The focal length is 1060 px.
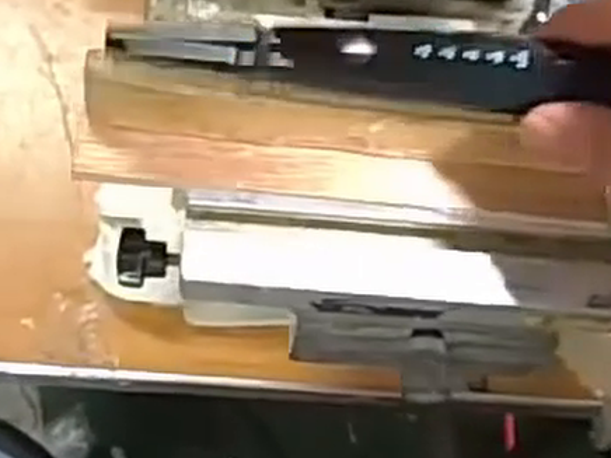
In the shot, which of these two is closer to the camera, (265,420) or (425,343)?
(425,343)

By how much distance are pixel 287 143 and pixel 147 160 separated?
0.053m

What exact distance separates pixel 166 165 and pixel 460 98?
0.111m

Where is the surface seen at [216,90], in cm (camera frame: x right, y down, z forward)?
(-3.2, -5.0, 38.2)

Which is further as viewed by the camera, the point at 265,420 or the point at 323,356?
the point at 265,420

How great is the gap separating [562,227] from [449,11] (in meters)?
0.137

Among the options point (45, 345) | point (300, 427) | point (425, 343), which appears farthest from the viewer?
point (300, 427)

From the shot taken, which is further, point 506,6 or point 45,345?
point 45,345

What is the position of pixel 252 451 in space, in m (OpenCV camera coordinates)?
(-0.062, 0.256, 1.251)

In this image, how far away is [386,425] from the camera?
1.240 metres

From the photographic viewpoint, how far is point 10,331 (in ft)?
1.935

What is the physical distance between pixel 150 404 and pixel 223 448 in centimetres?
9.9

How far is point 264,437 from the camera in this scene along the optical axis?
1248mm

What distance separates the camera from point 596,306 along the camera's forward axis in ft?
1.286

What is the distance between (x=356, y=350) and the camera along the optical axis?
45.5 centimetres

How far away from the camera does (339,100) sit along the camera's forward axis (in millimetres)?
381

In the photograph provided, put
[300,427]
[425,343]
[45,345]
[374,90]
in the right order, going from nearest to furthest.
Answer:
[374,90], [425,343], [45,345], [300,427]

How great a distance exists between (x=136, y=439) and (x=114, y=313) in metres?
0.688

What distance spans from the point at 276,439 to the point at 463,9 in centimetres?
83.6

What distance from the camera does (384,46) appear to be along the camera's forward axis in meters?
0.364

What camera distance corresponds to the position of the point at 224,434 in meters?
1.248

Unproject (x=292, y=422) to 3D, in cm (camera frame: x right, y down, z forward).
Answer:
(-1.7, 22.1, 124.8)

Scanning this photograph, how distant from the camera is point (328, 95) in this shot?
0.380 m
